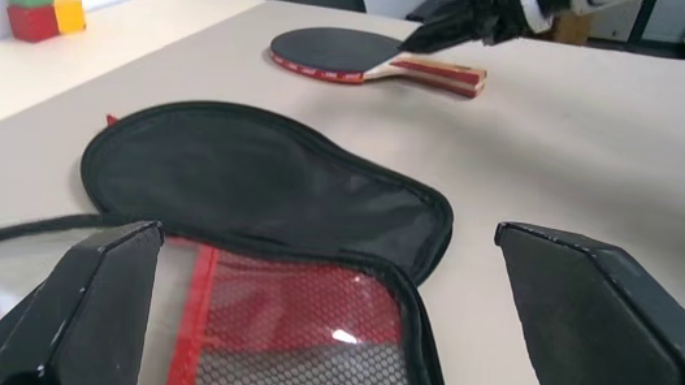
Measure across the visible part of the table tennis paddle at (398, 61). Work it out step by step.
Actual size ≈ 23.6 cm
Opposite edges: (271, 47), (485, 71)
Size in the image = √((485 − 271)² + (71 − 47)²) = 215 px
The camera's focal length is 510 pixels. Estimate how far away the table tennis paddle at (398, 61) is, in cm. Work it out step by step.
Depth = focal length × actual size ÷ size in the image = 510 × 23.6 ÷ 215 = 56.0 cm
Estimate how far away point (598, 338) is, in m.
0.071
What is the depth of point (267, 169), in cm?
37.2
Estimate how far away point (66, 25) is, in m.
0.634
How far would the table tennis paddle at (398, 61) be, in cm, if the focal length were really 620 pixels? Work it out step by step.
Depth = focal length × actual size ÷ size in the image = 620 × 23.6 ÷ 215 = 68.1 cm
